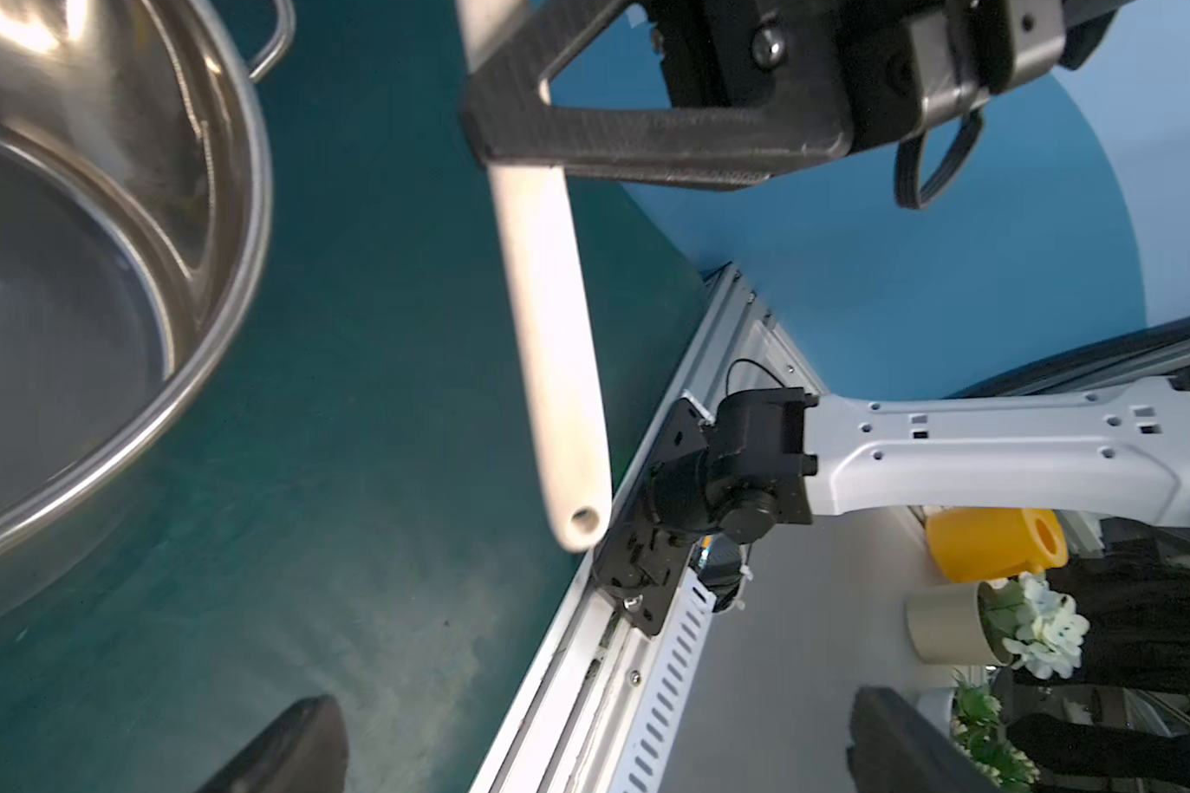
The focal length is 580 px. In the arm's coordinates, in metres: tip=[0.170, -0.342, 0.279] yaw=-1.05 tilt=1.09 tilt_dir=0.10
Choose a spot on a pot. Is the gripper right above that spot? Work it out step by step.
Pot: pixel (22, 144)
Where the gripper would land: (261, 669)
Error right in the picture ~ -0.162 m
Error up in the picture ~ 0.216 m
Picture right, in the arm's axes = (cos(yaw), sin(yaw)) = (cos(-1.05), sin(-1.05)) = (0.498, -0.867)
Picture up, in the arm's axes = (-sin(yaw), cos(yaw)) = (0.867, 0.498)
Move = error right * picture right + error up * picture up = -0.162 * (0.498, -0.867) + 0.216 * (0.867, 0.498) = (0.107, 0.248) m
Goal = tip + move = (0.170, -0.342) + (0.107, 0.248) = (0.277, -0.094) m
Length of the move = sqrt(0.107**2 + 0.248**2) = 0.270 m
Lined up (within 0.02 m)? 0.270 >= 0.02, so no
